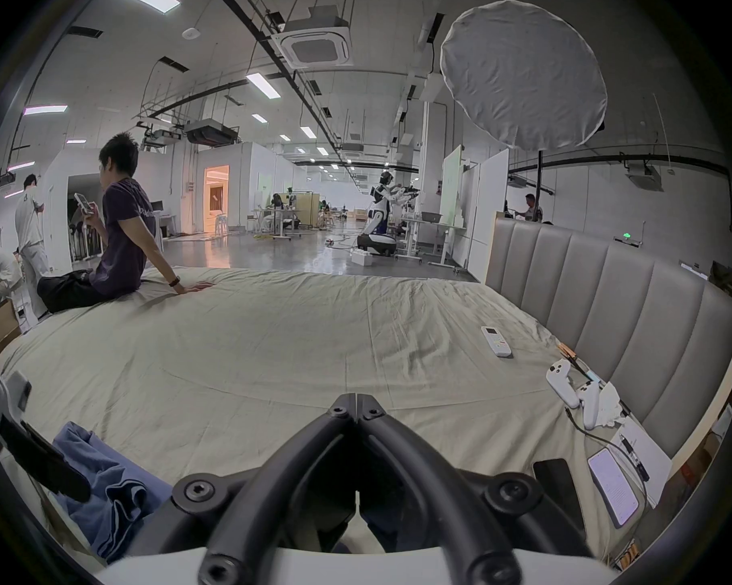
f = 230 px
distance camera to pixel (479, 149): 5.497 m.
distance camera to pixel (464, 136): 5.299 m.
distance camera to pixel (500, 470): 0.216 m.
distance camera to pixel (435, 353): 0.500 m.
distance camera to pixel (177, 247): 4.241 m.
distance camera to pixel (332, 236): 5.970 m.
